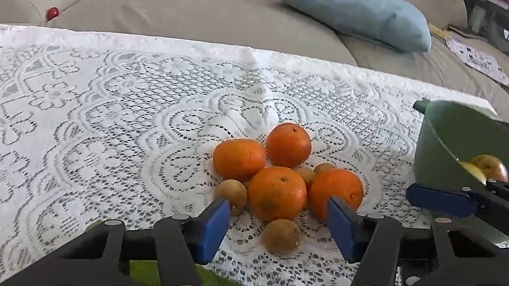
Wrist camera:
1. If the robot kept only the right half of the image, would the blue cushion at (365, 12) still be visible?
yes
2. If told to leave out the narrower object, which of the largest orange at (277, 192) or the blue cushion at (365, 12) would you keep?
the blue cushion
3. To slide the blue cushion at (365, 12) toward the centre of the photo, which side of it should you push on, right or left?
right
